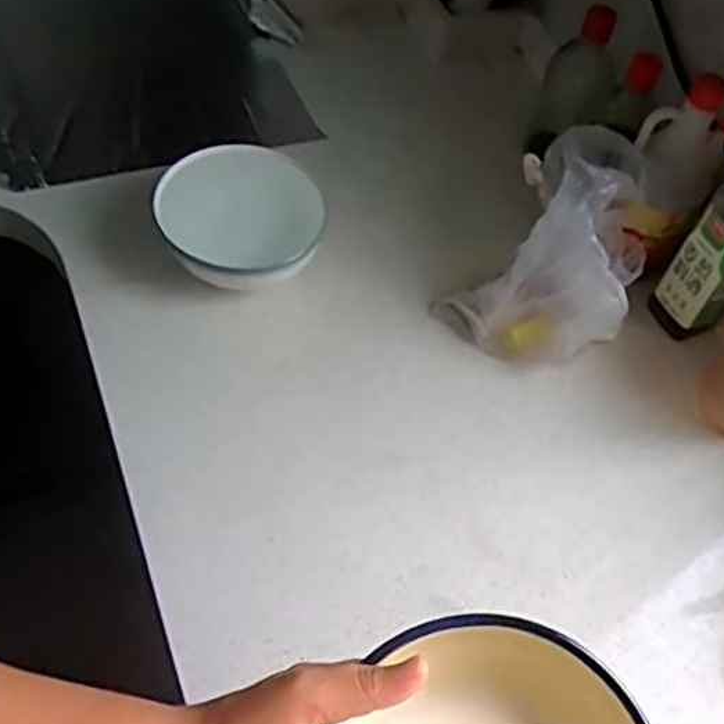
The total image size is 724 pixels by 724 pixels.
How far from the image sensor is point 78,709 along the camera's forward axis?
379 millimetres

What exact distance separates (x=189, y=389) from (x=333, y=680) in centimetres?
50.6

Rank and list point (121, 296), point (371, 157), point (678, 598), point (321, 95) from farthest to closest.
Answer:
point (321, 95), point (371, 157), point (121, 296), point (678, 598)

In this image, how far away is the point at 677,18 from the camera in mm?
853

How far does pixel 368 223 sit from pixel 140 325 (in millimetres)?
302

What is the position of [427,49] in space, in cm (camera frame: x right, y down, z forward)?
(9.4, -43.4, 116.7)

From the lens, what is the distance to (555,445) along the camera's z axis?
790 mm

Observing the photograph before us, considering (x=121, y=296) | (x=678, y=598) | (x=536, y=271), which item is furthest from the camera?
(x=121, y=296)

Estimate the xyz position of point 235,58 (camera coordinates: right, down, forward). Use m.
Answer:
(-0.194, -0.469, 1.327)

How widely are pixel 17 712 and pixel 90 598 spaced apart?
98.5 centimetres

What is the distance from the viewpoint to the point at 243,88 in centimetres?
130.5

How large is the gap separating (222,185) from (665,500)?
567 mm

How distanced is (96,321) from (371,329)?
0.946ft

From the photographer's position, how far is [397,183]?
104.6cm

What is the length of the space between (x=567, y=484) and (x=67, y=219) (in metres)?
0.684

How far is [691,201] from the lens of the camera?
0.830m

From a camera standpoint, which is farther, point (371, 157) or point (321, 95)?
point (321, 95)

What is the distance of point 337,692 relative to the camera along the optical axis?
373 mm

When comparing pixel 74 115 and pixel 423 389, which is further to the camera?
pixel 74 115

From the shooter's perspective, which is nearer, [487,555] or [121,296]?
[487,555]

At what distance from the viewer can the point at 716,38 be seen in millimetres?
850

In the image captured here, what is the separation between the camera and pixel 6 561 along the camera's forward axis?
1291mm

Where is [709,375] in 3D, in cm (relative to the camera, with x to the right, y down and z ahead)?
(35.4, 1.3, 81.4)
